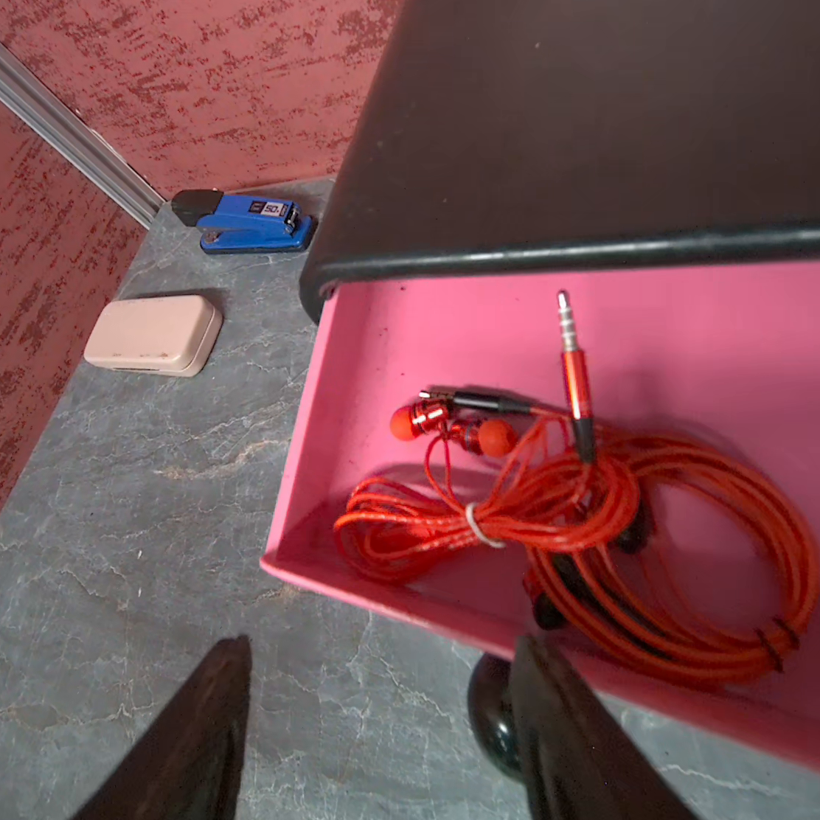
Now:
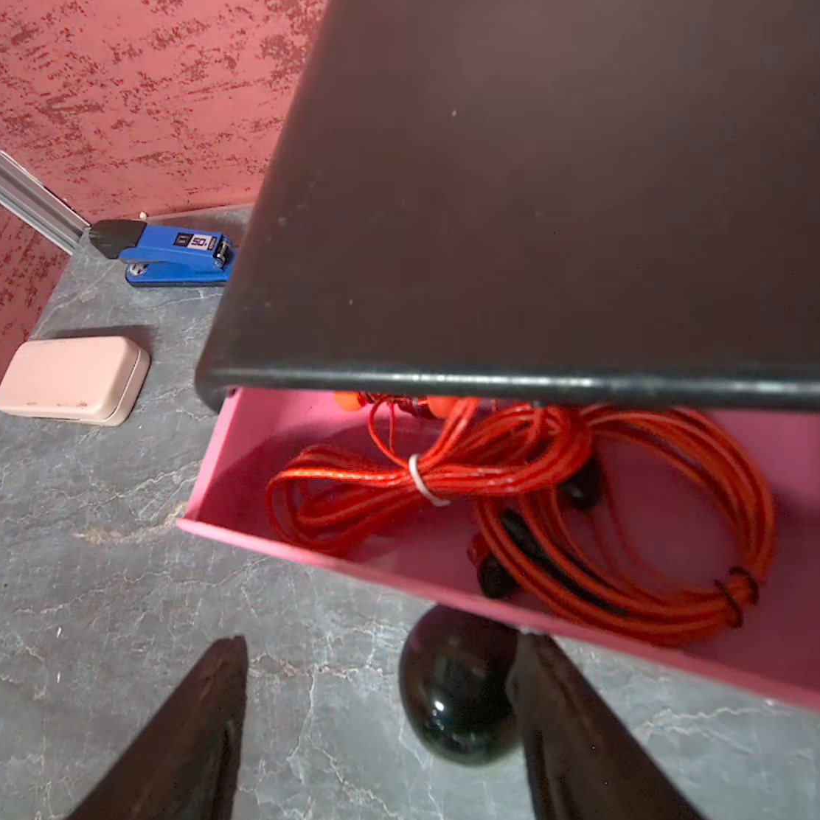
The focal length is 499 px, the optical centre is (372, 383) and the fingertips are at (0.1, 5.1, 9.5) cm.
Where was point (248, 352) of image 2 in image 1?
[353, 248]
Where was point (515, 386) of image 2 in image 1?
[590, 254]
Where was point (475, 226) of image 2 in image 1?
[555, 134]
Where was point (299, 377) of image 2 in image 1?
[399, 265]
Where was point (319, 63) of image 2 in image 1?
[408, 22]
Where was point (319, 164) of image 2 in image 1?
[413, 98]
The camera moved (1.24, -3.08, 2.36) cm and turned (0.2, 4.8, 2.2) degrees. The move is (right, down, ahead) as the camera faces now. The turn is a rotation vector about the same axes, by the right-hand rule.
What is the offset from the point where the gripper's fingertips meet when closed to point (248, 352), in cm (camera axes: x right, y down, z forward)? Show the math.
In image 1: (353, 248)
Lens distortion: small, but non-square pixels can throw off triangulation
Depth ~ 13.3 cm
Right of the camera = (x - centre x) * depth / focal length = (248 - 372) * 13.3 / 499 = -3.3 cm
Down from the camera = (y - centre y) * depth / focal length = (352 - 383) * 13.3 / 499 = -0.8 cm
From the fingertips = (right, down, depth) - fingertips = (-3.3, -0.8, 13.3) - (0.1, 5.1, 9.5) = (-3.4, -5.9, 3.8) cm
Between the fingers? no
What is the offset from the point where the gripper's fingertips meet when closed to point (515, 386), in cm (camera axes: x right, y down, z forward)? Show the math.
In image 1: (590, 254)
Lens distortion: small, but non-square pixels can throw off triangulation
Depth ~ 10.0 cm
Right of the camera = (x - centre x) * depth / focal length = (515 - 372) * 10.0 / 499 = 2.9 cm
Down from the camera = (y - centre y) * depth / focal length = (386 - 383) * 10.0 / 499 = 0.1 cm
From the fingertips = (right, down, depth) - fingertips = (2.9, 0.1, 10.0) - (0.1, 5.1, 9.5) = (2.8, -5.0, 0.5) cm
Between the fingers? no
